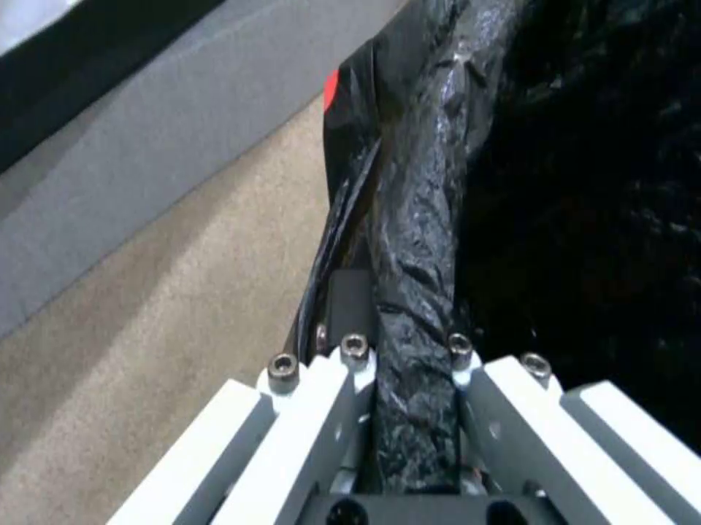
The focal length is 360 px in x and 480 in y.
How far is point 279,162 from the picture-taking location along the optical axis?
61.8 cm

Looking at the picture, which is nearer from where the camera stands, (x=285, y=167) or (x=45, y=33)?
(x=45, y=33)

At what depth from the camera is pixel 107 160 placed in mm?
413

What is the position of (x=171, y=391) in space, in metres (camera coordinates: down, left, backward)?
(0.120, 0.216, -0.432)

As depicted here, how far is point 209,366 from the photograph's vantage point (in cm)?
45.2

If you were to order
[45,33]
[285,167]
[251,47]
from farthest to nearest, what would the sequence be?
[285,167]
[251,47]
[45,33]

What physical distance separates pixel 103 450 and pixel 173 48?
13.89 inches

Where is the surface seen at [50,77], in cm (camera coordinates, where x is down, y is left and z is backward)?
(-11.3, 24.5, -28.9)

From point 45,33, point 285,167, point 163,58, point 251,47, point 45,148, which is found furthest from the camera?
point 285,167

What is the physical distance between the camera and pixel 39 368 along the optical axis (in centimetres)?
42.2

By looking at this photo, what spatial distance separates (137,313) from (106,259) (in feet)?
0.268

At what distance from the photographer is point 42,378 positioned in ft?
1.372

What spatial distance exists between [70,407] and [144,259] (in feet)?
0.531

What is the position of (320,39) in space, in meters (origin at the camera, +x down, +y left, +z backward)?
(-0.290, 0.051, -0.619)

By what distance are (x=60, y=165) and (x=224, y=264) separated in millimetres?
207

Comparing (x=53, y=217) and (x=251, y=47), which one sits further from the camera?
(x=251, y=47)

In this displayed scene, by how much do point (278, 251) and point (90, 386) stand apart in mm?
264

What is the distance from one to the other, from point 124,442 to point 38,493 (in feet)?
0.269

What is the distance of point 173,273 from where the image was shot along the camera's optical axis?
1.635 feet

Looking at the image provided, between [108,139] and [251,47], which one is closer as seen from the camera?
[108,139]

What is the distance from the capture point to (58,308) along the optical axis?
0.454 meters

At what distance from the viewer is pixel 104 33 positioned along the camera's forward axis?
31.3cm

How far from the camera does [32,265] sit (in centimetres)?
40.3
